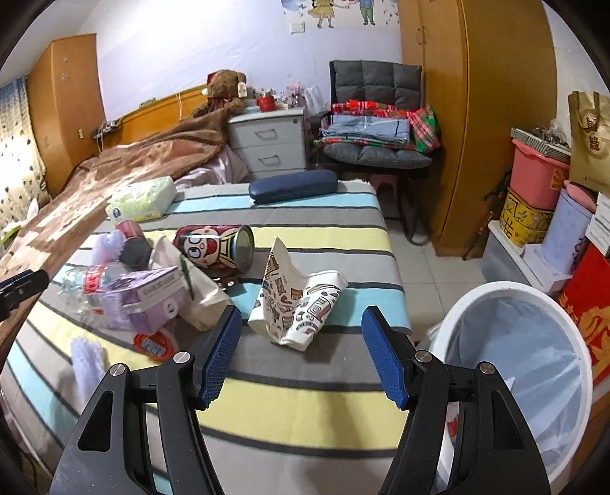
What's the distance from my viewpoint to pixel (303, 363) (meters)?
0.163 m.
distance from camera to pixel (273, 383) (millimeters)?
151 mm.
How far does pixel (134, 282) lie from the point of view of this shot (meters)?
0.139 m.
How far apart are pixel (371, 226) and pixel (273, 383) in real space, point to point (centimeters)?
22.1 cm.
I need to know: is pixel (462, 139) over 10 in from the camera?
Yes.
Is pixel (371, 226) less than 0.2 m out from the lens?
No.
